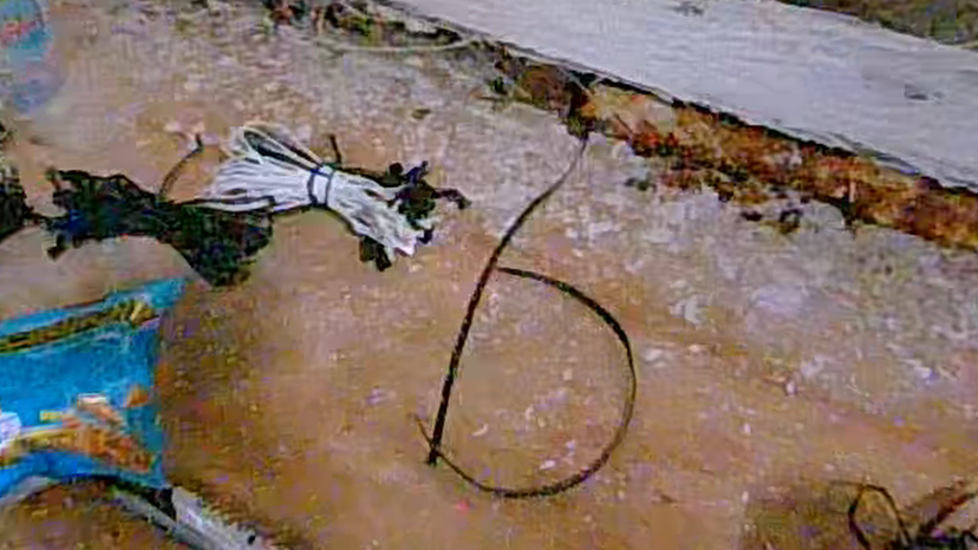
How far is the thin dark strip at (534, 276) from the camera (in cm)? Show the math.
Endpoints: (588, 137), (445, 465)
Physical span ≈ 21.2 cm
Apparent span = sqrt((588 - 445)^2 + (465 - 137)^2) = 358 px
Focal length ≈ 940 px
Depth = focal length * physical span / apparent span = 940 * 21.2 / 358 = 55.7 cm
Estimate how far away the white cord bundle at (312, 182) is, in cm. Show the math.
Endpoints: (218, 167), (424, 230)
Physical span ≈ 13.2 cm
Apparent span = sqrt((424 - 218)^2 + (230 - 167)^2) = 215 px
Depth = focal length * physical span / apparent span = 940 * 13.2 / 215 = 57.7 cm
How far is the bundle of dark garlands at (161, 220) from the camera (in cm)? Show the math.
Endpoints: (52, 199), (270, 238)
Physical span ≈ 13.7 cm
Apparent span = sqrt((270 - 52)^2 + (238 - 199)^2) = 221 px
Depth = focal length * physical span / apparent span = 940 * 13.7 / 221 = 58.3 cm
